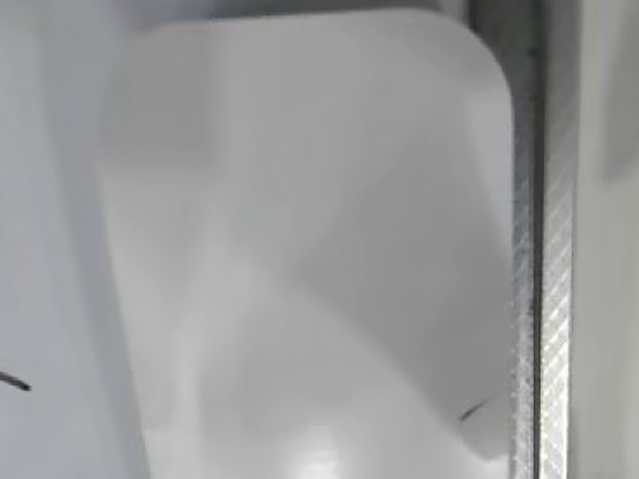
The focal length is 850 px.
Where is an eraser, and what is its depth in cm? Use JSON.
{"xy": [316, 346], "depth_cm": 13.2}
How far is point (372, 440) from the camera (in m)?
0.137
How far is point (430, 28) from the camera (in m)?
0.118
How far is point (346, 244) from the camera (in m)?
0.126
